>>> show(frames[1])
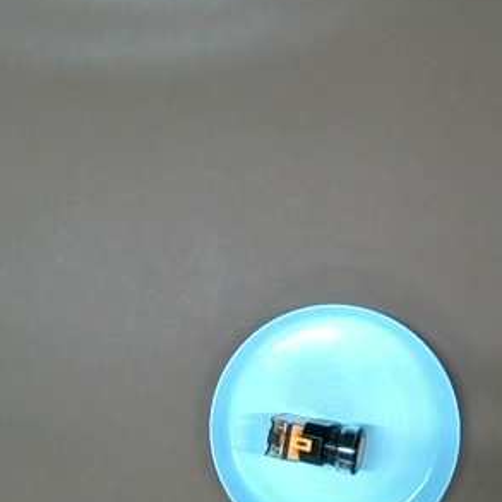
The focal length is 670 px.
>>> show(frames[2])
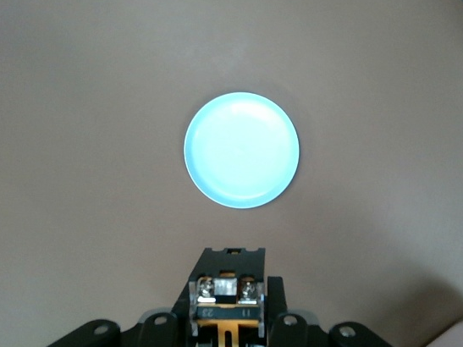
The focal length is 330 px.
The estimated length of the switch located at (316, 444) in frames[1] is 6.9 centimetres.
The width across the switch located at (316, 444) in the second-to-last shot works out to 3.0 centimetres.
